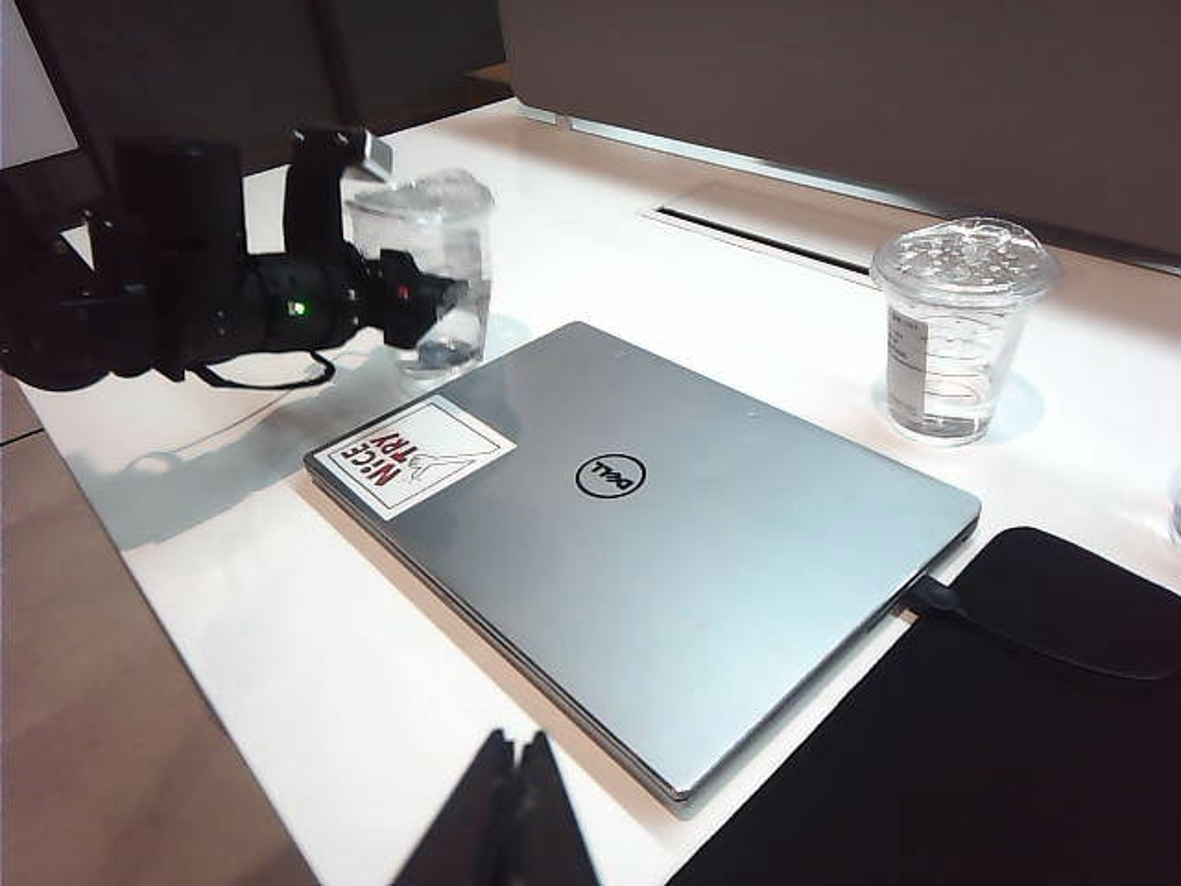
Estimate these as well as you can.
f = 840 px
Which would take fewer copies to span the length of a table: the silver-grey Dell laptop or the cup?

the silver-grey Dell laptop

Would you advise leaving a bigger empty area for the cup than for the silver-grey Dell laptop on a desk?

no

To touch the silver-grey Dell laptop and then the cup, should the gripper travel to the right or left?

right

If the cup were shoved straight toward the silver-grey Dell laptop, which way would it slide in the camera's view, right or left?

left

